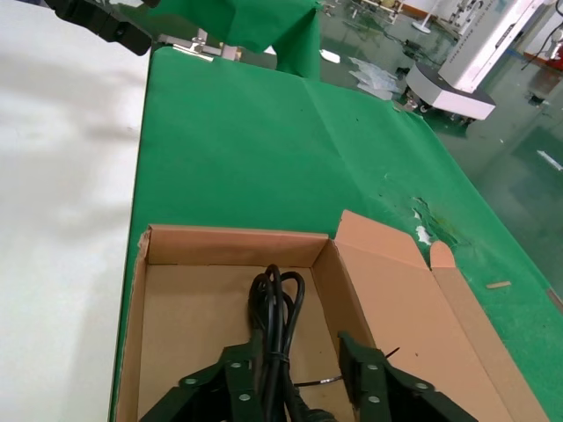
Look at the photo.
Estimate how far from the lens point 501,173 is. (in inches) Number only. 105.0
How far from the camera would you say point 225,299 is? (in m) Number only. 0.323
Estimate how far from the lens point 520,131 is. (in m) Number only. 3.406
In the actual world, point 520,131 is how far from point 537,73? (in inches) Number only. 105.5
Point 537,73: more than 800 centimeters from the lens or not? nope
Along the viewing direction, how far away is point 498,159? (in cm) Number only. 283.2
